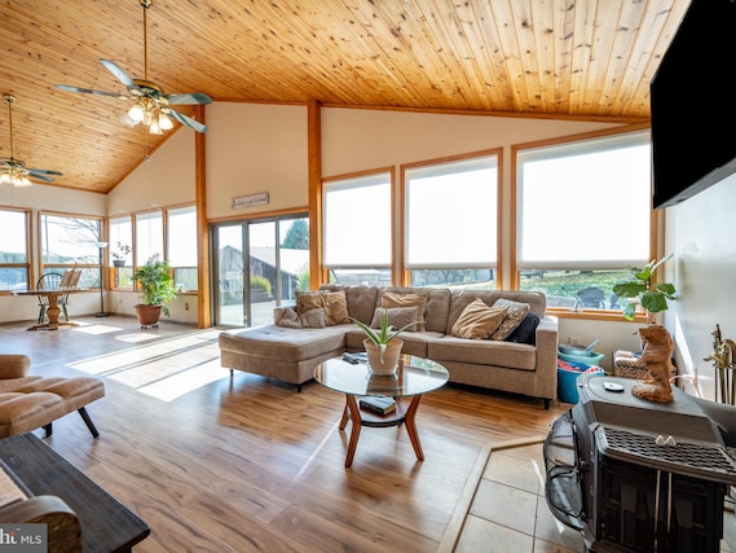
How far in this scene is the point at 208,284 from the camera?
21.1 ft

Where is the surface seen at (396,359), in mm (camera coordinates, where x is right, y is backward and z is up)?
(183, -2169, -529)

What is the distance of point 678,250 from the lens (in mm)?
2619

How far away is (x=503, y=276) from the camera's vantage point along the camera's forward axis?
3891mm

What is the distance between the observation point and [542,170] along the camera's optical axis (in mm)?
3687

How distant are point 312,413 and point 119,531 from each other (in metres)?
1.89

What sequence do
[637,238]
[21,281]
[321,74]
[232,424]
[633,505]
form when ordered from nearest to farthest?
1. [633,505]
2. [232,424]
3. [637,238]
4. [321,74]
5. [21,281]

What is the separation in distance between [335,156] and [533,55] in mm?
2893

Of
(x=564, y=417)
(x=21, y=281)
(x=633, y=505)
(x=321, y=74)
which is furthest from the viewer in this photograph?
(x=21, y=281)

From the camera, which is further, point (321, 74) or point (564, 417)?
point (321, 74)

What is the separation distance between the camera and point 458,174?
13.6 ft

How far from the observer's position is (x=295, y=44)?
3614 mm

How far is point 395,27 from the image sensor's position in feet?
9.36

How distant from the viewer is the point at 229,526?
152 cm

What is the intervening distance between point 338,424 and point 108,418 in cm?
175

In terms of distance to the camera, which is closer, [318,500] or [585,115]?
[318,500]

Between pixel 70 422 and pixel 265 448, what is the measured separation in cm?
163

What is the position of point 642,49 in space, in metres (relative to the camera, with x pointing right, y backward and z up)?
(1.89, -2.31, 1.56)

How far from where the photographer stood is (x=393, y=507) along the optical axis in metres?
1.63

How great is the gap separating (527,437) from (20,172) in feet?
24.5

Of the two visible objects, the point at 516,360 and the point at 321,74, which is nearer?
the point at 516,360

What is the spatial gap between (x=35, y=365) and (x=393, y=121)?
5220 millimetres

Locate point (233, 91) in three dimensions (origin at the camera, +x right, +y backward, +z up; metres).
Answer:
(-2.15, -5.44, 2.96)
